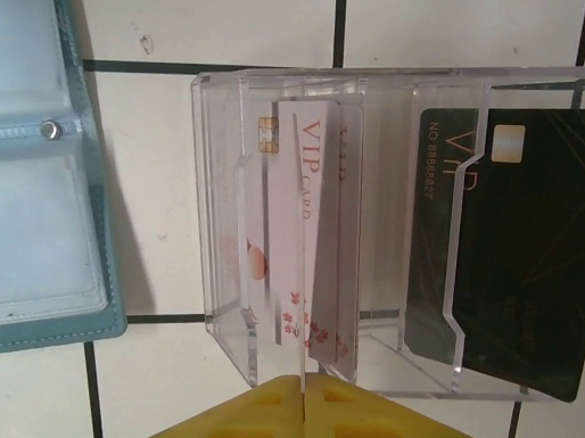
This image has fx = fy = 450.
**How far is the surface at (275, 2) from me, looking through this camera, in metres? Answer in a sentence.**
The camera is separated from the surface at (275, 2) by 0.164 m.

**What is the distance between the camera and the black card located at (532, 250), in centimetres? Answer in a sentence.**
The black card located at (532, 250) sits 13.4 cm from the camera.

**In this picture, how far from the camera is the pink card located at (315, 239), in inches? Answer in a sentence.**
In this image, the depth of the pink card located at (315, 239) is roughly 5.6 in.

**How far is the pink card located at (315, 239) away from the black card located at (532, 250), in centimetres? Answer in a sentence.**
A string stretched from the pink card located at (315, 239) to the black card located at (532, 250) would measure 6.5 cm.

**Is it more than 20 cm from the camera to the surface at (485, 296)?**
nope

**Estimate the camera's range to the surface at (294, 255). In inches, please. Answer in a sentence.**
The z-distance from the camera to the surface at (294, 255) is 5.9 in.

